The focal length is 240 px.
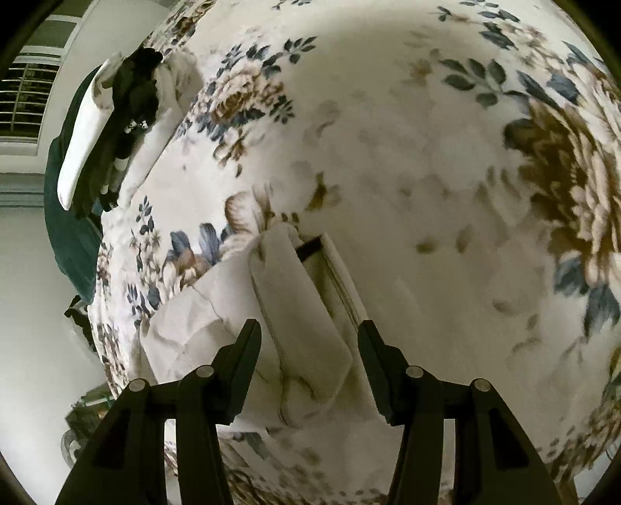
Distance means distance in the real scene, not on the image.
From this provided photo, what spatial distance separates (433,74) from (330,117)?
0.361ft

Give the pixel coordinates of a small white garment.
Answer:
[307,330]

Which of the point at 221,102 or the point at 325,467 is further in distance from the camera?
the point at 221,102

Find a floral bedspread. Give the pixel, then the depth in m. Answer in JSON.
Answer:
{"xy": [427, 175], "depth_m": 0.157}

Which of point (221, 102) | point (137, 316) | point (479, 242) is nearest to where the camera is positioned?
point (479, 242)

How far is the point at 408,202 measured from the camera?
165mm

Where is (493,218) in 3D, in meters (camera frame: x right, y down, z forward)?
(0.132, -0.032, 0.133)

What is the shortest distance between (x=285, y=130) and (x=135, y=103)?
0.842ft

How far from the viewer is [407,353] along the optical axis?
0.161m

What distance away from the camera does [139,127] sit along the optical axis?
0.872 ft

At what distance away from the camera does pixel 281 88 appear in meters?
0.217

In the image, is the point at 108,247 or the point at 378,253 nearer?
the point at 378,253

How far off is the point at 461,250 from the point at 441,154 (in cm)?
7.4

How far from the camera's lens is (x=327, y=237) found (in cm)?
18.7

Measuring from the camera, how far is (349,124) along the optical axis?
18.5 centimetres

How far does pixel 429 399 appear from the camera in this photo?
0.059 meters

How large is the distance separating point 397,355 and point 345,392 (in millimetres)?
126

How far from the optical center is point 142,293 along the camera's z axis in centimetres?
36.3

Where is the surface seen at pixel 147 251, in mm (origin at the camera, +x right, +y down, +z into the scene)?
(-284, -21, 350)
